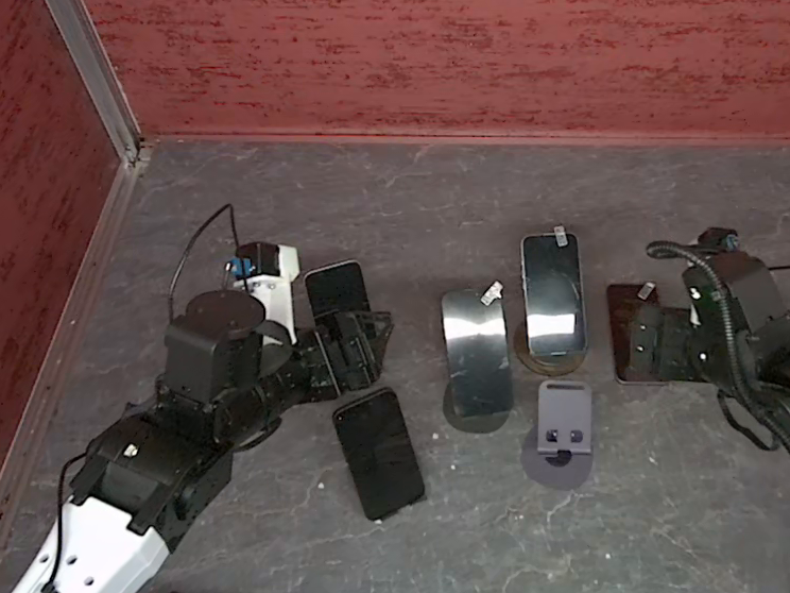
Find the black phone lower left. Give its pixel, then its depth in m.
(377, 427), 0.817 m
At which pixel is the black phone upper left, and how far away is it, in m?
(329, 290), 0.912 m
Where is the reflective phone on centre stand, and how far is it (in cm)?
(479, 396), 88.5 cm
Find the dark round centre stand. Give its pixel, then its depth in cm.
(480, 424), 92.4 cm
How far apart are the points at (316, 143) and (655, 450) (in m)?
0.69
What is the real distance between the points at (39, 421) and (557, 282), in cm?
67.8
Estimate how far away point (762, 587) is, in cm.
82.4
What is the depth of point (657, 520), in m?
0.86
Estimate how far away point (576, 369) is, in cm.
98.2
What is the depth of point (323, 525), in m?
0.86
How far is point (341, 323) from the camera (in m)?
0.67
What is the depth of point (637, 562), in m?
0.83
